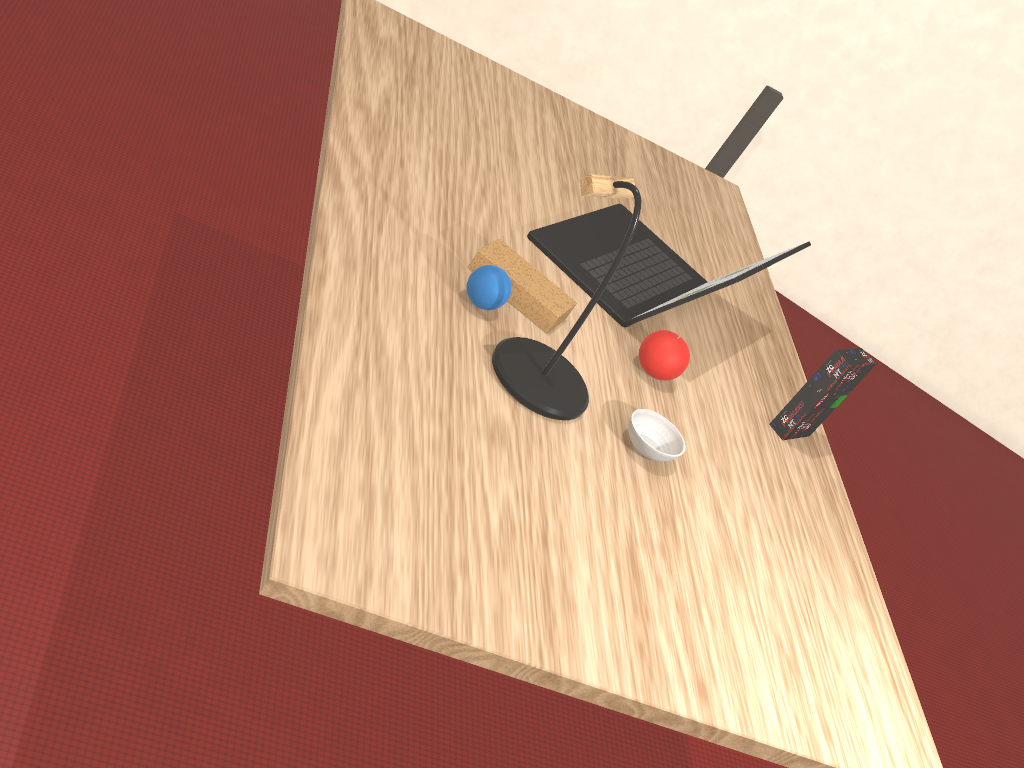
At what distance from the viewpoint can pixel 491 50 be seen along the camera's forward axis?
4626 millimetres

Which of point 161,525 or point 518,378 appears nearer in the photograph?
point 518,378

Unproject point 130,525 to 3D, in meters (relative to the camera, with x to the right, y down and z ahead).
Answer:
(-0.709, 0.263, 2.425)

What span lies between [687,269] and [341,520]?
3.671ft

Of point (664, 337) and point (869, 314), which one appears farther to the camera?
point (869, 314)

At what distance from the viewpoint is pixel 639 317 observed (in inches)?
82.73

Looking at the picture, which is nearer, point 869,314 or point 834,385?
point 834,385

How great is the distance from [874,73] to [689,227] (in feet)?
6.881

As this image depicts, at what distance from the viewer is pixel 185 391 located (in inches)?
108.77

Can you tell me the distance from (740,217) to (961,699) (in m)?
1.561

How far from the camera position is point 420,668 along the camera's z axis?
2544mm

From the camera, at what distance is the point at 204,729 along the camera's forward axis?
219.3cm

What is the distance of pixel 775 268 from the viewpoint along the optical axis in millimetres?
4747

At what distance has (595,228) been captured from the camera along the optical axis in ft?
7.576

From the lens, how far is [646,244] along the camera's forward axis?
93.27 inches

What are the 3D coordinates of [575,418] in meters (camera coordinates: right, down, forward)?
(0.090, 0.049, 1.845)

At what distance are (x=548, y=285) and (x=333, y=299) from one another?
1.299 feet
